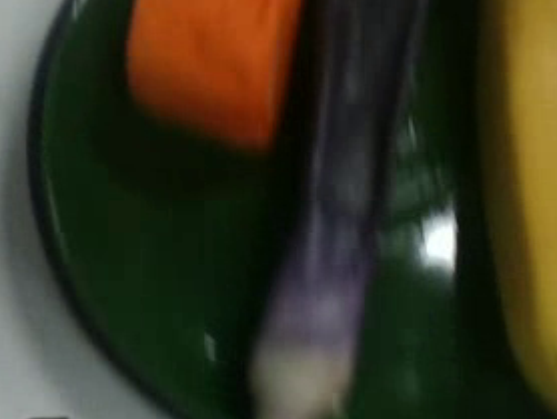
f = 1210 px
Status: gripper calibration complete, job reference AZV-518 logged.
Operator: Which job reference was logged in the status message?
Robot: The job reference logged was AZV-518.
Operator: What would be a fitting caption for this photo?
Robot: A blurry close-up of colorful items on a shiny dish.
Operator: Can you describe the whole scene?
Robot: A blurry close-up shows a glossy dark green plate on a pale surface. An orange piece is at the top, a long dark purple item with a pale tip runs down the middle, and something yellow is at the right edge.
Operator: What is the Euclidean distance between the eggplant at <343, 173> and the point at <217, 39>? Reply in plain English.
Robot: The straight-line distance between the eggplant at <343, 173> and the point at <217, 39> is 6 centimetres.
Operator: For the log: distance between the green plate at <99, 255> and the spot at pixel <505, 105>? Reply in plain English.
Robot: A string stretched from the green plate at <99, 255> to the spot at pixel <505, 105> would measure 13 centimetres.
Operator: Could you estimate how far the eggplant at <343, 173> is from the camera? Reply in plain English.
Robot: In camera coordinates, the eggplant at <343, 173> has a depth of 36 centimetres.
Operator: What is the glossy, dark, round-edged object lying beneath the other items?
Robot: A green plate
